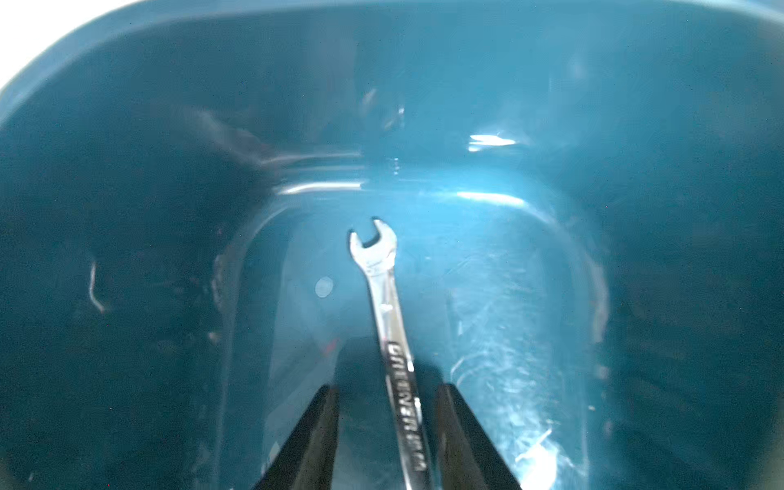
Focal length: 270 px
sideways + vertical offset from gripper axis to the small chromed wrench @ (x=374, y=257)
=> Left by 5 mm, up by 38 mm.
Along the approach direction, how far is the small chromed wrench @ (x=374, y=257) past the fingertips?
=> 24 mm.
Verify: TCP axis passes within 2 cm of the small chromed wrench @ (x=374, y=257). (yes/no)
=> No.
